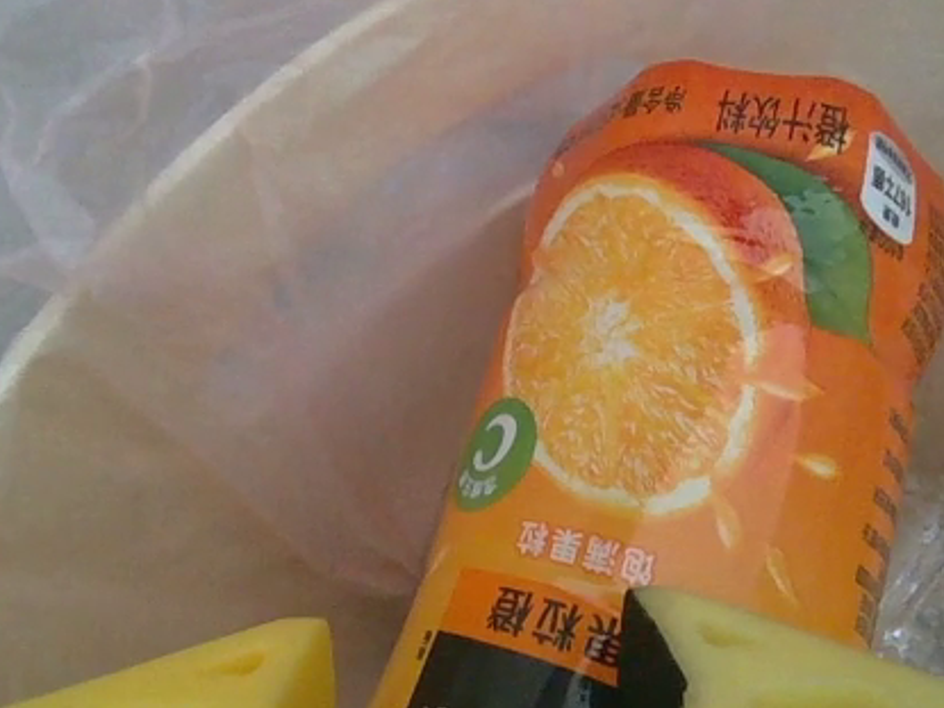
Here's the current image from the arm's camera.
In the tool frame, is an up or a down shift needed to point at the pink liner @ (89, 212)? In the tool frame, pointing straight at the pink liner @ (89, 212) requires the gripper to move up.
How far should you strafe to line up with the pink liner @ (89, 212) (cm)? Roughly 4 cm to the left for the pink liner @ (89, 212).
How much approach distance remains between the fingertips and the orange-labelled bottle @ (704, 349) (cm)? Around 3 cm forward.
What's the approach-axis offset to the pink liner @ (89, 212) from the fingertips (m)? Around 0.02 m to go.
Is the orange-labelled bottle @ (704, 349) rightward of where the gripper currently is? Yes
